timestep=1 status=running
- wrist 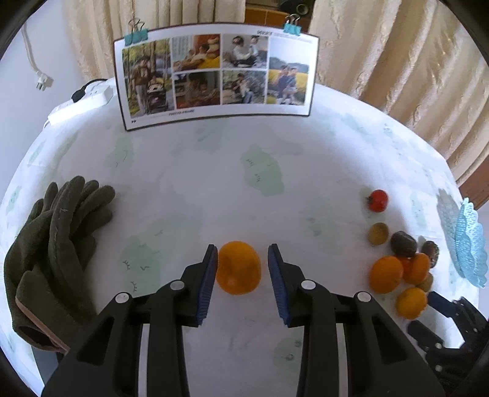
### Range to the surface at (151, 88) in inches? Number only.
7.7

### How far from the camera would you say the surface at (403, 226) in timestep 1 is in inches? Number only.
7.6

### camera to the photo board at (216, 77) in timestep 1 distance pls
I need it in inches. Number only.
8.3

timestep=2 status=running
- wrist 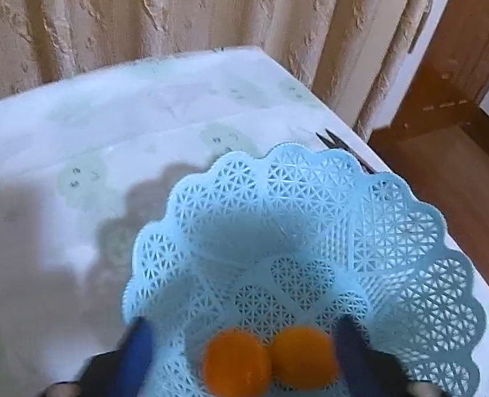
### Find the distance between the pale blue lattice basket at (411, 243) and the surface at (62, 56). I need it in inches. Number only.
20.4

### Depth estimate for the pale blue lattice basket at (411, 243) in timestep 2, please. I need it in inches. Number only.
9.2

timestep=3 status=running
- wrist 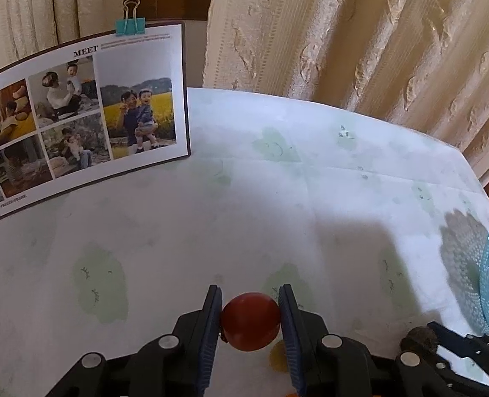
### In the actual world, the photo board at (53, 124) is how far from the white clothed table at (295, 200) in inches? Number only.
9.8

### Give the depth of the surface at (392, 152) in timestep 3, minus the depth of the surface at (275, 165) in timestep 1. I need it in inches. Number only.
5.7

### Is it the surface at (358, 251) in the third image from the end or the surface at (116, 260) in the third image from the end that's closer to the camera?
surface at (116, 260) in the third image from the end

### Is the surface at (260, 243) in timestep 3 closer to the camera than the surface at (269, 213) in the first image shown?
No.

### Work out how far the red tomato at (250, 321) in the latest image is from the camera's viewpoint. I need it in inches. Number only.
4.1

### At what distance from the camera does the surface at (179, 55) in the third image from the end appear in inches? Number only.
6.9

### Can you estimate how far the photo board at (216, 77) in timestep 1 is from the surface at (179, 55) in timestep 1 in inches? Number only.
2.4

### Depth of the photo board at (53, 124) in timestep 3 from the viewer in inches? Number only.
7.2

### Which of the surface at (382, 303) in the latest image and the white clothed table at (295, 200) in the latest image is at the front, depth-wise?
surface at (382, 303) in the latest image

